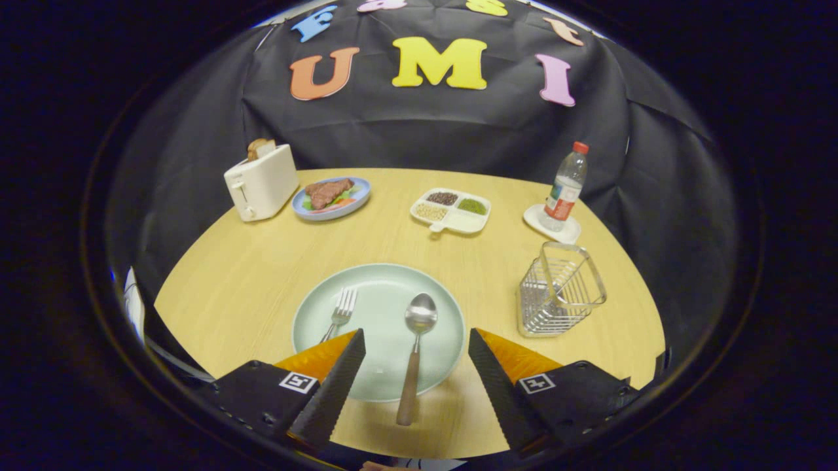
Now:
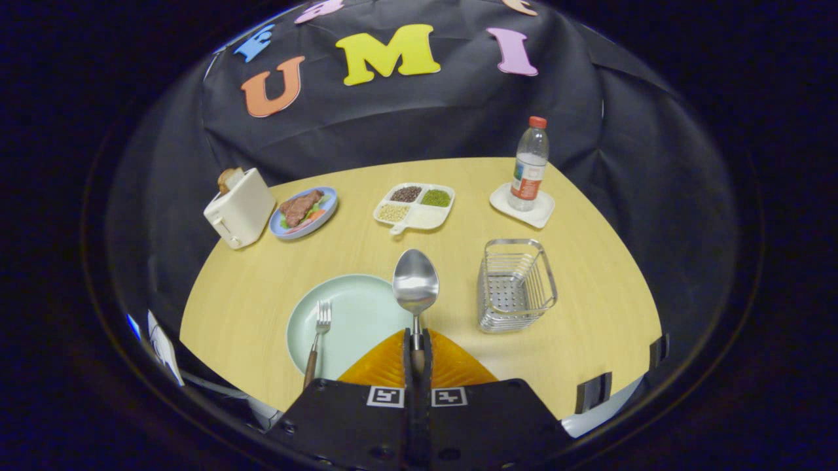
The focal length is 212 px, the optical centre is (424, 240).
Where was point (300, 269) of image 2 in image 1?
[321, 252]
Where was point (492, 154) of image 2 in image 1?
[522, 178]
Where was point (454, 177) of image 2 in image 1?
[487, 192]
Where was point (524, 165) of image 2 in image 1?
[563, 185]
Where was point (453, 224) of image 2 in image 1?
[489, 232]
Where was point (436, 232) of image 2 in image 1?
[473, 237]
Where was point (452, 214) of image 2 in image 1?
[488, 223]
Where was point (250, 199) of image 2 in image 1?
[276, 173]
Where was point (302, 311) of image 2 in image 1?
[318, 296]
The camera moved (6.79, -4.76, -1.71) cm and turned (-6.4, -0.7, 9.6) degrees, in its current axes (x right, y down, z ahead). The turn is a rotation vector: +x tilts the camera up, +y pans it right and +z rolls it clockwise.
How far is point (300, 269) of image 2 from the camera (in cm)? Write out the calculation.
Match in image 1: (321, 252)
Lens distortion: too large to triangulate
Depth by eye ≈ 35.3 cm
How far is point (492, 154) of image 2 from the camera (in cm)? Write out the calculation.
Match in image 1: (522, 178)
Lens distortion: too large to triangulate
Depth by eye ≈ 76.6 cm
